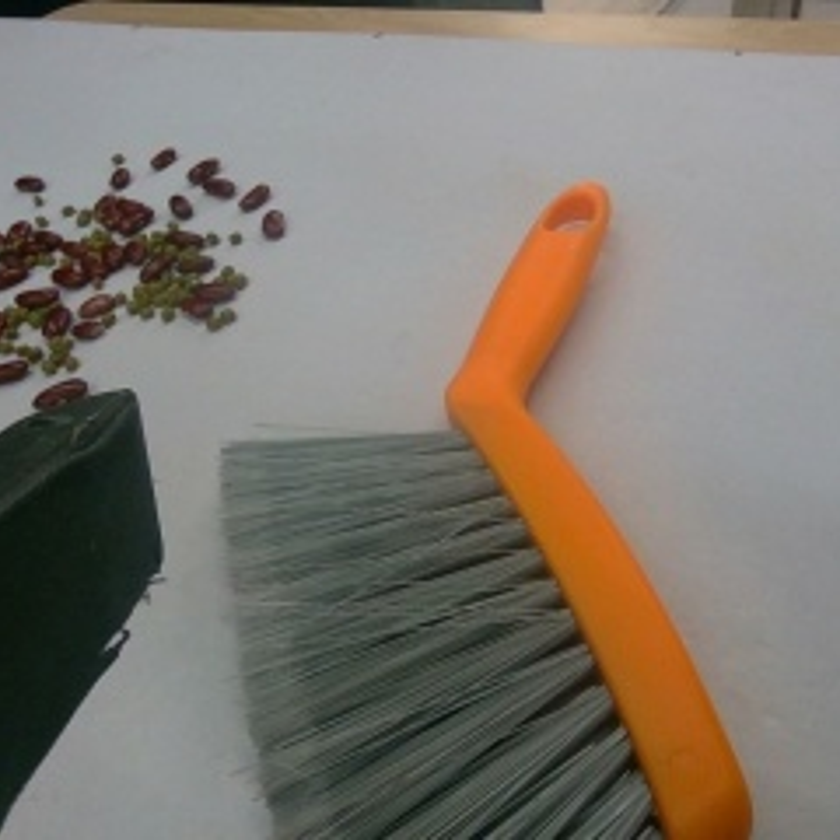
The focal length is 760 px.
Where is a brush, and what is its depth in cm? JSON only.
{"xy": [477, 705], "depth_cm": 13.4}
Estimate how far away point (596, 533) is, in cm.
15.1
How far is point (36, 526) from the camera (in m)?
0.07
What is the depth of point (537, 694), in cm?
13.4
